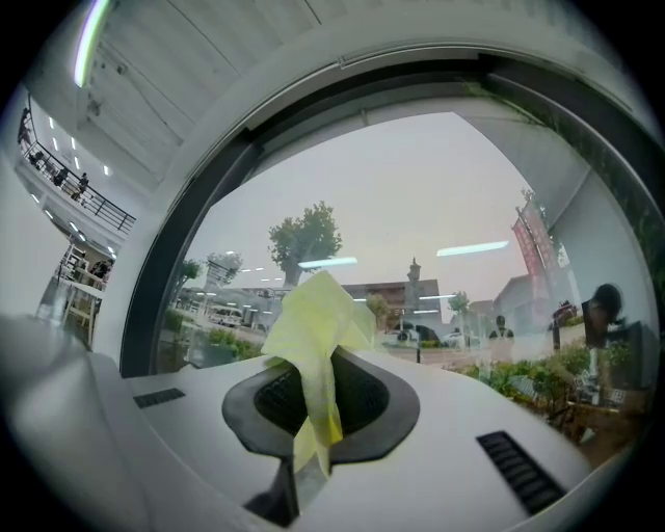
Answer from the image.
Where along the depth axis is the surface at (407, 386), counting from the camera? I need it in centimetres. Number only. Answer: 7.4
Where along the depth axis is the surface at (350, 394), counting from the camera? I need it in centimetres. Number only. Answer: 8.9
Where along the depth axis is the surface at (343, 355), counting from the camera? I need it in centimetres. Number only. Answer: 9.6
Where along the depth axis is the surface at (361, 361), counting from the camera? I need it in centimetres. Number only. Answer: 9.1
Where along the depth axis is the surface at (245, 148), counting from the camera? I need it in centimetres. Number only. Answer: 86.5
